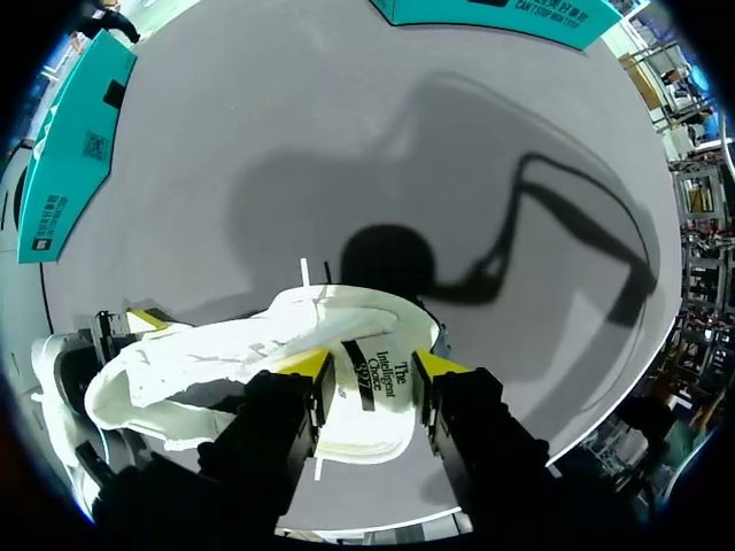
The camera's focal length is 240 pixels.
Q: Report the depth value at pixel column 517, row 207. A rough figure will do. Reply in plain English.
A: Looking through the camera, pixel column 517, row 207 is about 7 inches away.
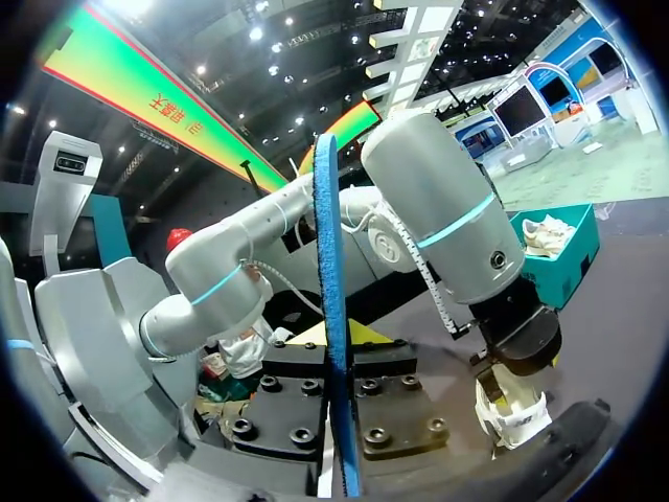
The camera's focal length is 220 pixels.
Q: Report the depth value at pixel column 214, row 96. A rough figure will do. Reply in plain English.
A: Looking through the camera, pixel column 214, row 96 is about 151 inches away.
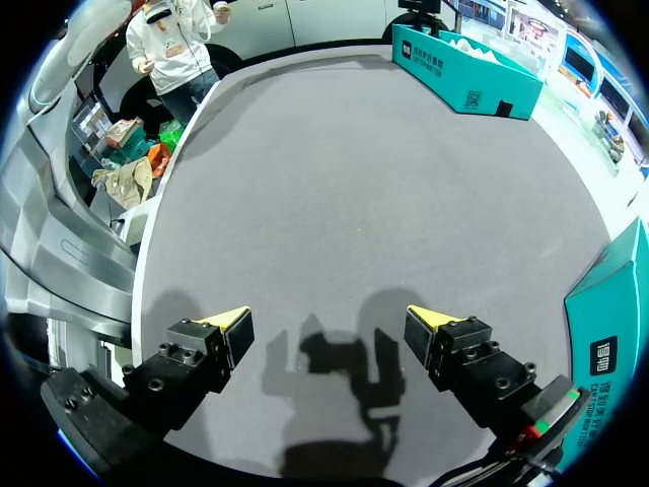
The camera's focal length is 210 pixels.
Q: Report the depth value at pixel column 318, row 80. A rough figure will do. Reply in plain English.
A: Looking through the camera, pixel column 318, row 80 is about 18 inches away.
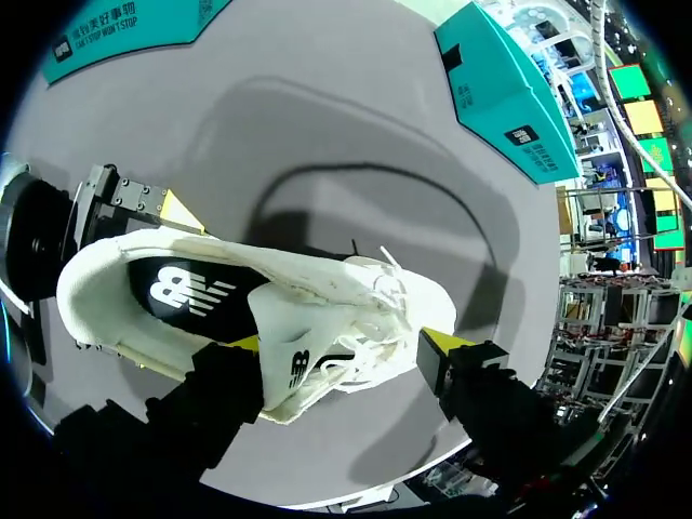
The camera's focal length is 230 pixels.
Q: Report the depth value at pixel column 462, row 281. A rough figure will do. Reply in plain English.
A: Looking through the camera, pixel column 462, row 281 is about 11 inches away.
